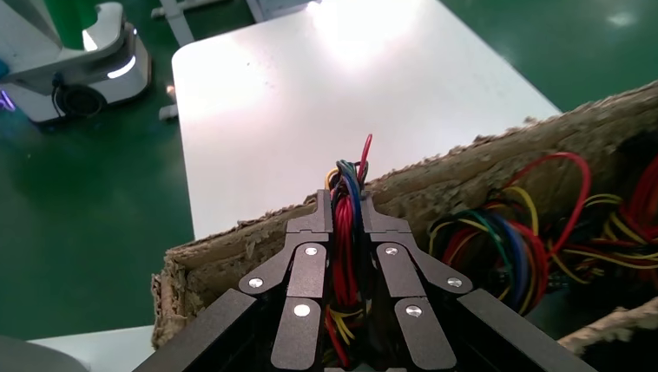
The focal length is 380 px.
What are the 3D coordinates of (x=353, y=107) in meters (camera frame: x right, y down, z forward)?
(0.040, -0.128, 0.631)

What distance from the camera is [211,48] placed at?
31.70 inches

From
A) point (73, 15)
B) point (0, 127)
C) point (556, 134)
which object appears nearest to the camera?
point (556, 134)

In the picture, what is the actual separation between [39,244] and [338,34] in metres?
1.444

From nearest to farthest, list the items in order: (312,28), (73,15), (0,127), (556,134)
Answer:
(556,134)
(312,28)
(73,15)
(0,127)

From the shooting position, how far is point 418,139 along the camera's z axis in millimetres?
567

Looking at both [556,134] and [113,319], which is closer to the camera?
[556,134]

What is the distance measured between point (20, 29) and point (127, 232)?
36.48 inches

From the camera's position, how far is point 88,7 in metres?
1.254

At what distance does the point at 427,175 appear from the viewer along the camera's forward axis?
0.659ft

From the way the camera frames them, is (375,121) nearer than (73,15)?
Yes

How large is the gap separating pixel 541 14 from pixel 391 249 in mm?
2000

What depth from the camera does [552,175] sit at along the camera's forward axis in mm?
224

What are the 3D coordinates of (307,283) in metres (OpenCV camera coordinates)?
(-0.006, 0.026, 0.099)

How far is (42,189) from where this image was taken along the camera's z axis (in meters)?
1.628

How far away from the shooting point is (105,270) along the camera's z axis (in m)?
1.314

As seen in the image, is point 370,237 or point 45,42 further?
point 45,42

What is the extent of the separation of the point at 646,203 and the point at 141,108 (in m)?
1.995

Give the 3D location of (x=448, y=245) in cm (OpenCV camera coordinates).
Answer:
(6.8, 3.4, 21.7)

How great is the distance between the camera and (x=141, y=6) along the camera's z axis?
252.6cm

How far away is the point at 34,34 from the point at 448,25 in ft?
5.420

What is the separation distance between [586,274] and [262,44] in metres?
0.716

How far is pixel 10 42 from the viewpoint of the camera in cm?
149.3
